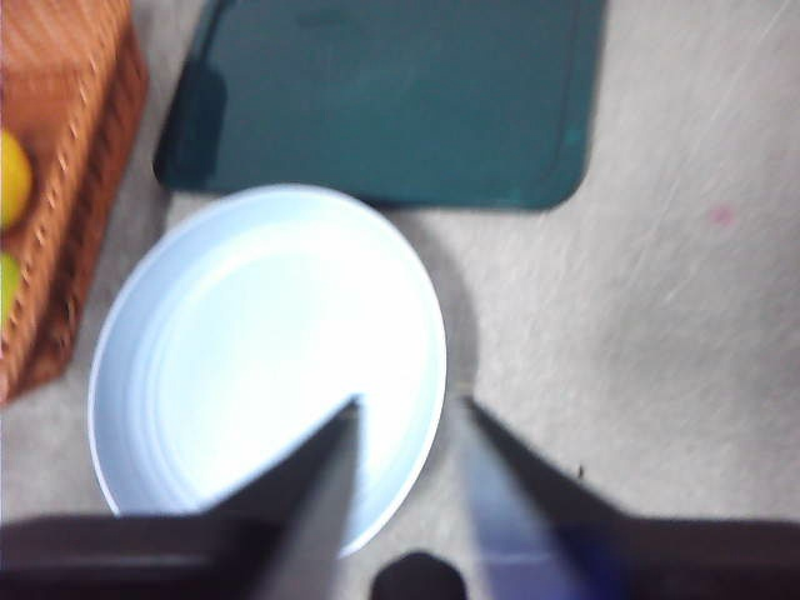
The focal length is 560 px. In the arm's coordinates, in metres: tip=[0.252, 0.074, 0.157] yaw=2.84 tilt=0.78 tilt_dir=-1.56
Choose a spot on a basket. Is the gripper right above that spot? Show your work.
Basket: pixel (90, 188)
Where the gripper would land: (504, 475)
Offset right in the image ≈ -0.228 m
Offset up in the image ≈ 0.161 m
Image right, in the arm's axes = (cos(yaw), sin(yaw)) = (cos(2.84), sin(2.84)) = (-0.955, 0.297)
Image up, in the arm's axes = (-sin(yaw), cos(yaw)) = (-0.297, -0.955)
Move = offset right * image right + offset up * image up = -0.228 * (-0.955, 0.297) + 0.161 * (-0.297, -0.955) = (0.170, -0.221) m
Goal = tip + move = (0.252, 0.074) + (0.170, -0.221) = (0.422, -0.147) m
Distance to move = sqrt(0.170^2 + (-0.221)^2) = 0.279 m
Lined up (within 0.02 m)? 0.279 >= 0.02, so no
